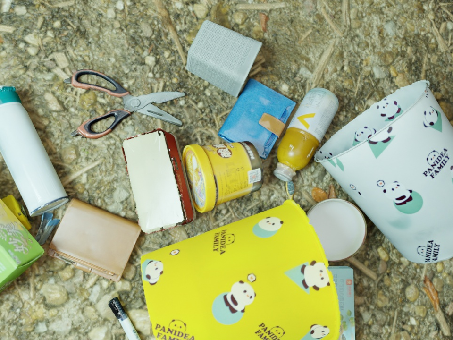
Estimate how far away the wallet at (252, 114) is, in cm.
82.6
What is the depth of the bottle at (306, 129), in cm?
82.0
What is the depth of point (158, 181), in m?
0.698
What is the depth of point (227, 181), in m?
0.703
